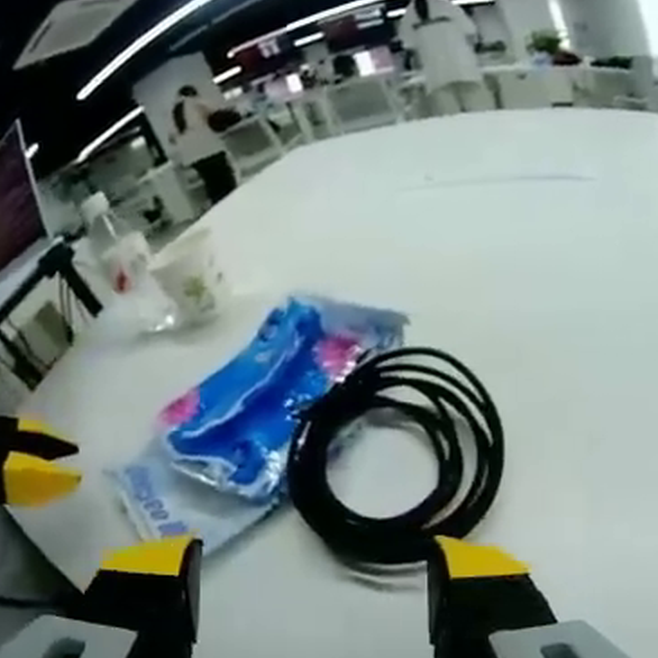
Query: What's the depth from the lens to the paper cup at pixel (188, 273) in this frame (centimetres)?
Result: about 35.5 centimetres
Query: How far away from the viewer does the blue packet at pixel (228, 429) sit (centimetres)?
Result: about 21.8 centimetres
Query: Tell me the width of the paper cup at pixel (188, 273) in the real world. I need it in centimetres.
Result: about 6.1 centimetres
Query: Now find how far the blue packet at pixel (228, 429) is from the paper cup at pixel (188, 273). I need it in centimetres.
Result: about 19.8 centimetres
